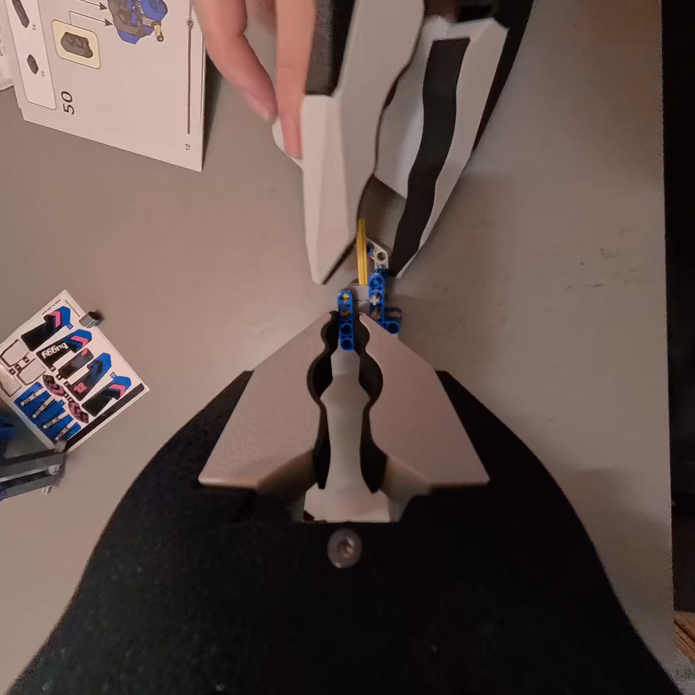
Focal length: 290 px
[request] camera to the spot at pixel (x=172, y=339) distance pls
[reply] 7.3 in
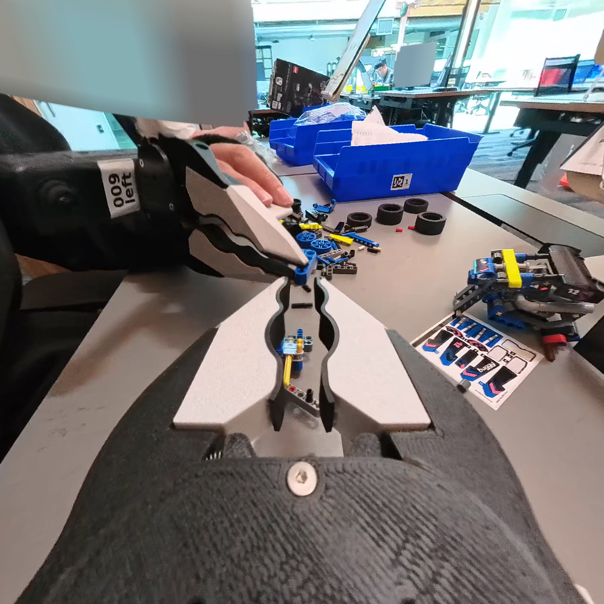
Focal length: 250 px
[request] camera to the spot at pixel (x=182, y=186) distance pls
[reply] 7.0 in
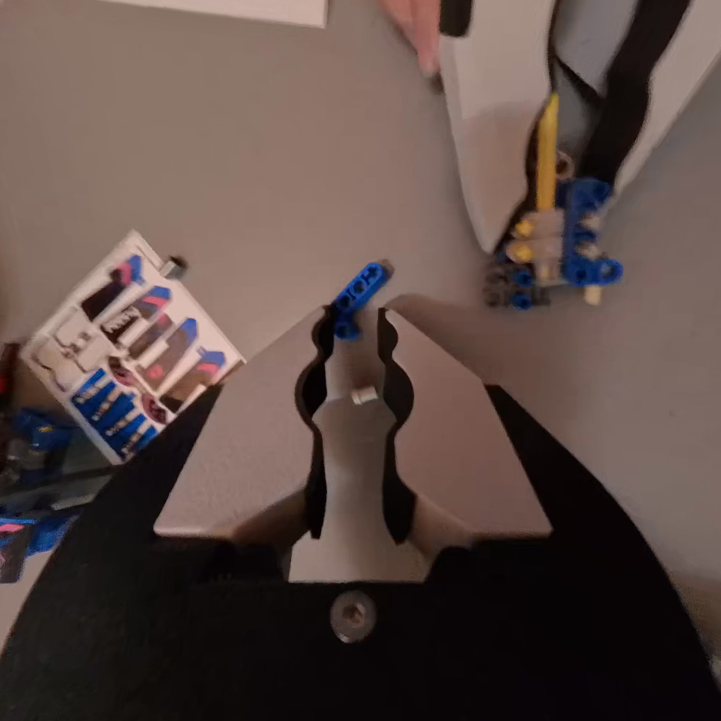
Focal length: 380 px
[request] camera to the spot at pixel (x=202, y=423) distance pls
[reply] 3.3 in
